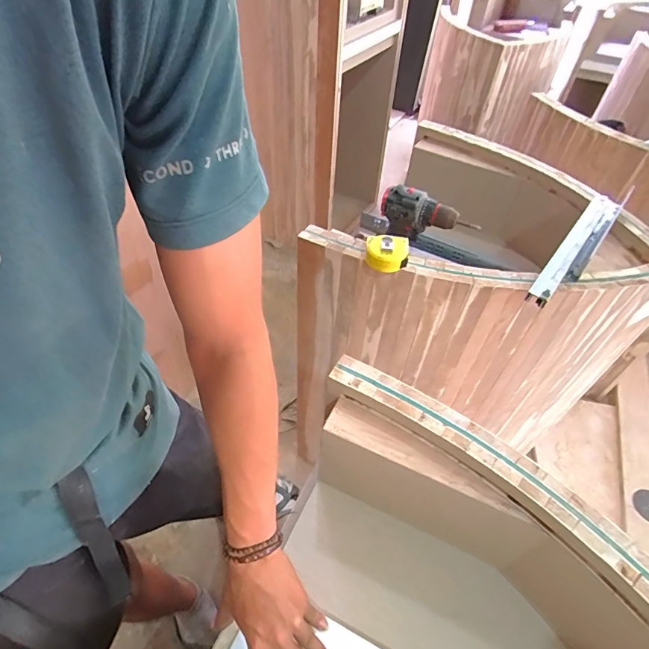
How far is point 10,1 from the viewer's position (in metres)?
0.16

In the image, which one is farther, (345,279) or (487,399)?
(487,399)

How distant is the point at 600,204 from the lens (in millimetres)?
829

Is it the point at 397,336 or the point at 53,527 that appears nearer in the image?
the point at 53,527

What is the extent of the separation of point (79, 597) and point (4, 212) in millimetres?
502

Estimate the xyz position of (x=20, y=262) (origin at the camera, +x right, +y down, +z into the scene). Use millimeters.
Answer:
(-148, -30, 203)

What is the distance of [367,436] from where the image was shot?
19.80 inches

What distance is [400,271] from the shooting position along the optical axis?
67.6 centimetres

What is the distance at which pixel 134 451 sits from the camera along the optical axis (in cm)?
45.6

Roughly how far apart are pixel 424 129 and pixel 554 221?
433 millimetres

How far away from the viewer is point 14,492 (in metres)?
0.30

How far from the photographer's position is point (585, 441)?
1498 millimetres

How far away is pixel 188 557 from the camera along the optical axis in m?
1.20

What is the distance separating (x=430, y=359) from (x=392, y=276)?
231 millimetres

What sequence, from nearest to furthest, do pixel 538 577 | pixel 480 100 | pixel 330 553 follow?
pixel 538 577 < pixel 330 553 < pixel 480 100

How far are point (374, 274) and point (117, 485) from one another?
1.521ft

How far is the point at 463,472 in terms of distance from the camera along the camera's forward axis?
19.16 inches

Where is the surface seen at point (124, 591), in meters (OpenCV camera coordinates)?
(-0.249, 0.332, 0.517)

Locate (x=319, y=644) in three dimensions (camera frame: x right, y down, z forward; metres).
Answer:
(-0.005, 0.362, 0.470)

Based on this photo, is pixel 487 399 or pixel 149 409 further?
pixel 487 399

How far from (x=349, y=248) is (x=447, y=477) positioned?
0.39 meters

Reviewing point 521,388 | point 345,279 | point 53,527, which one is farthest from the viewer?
point 521,388

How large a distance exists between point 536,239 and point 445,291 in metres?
0.51
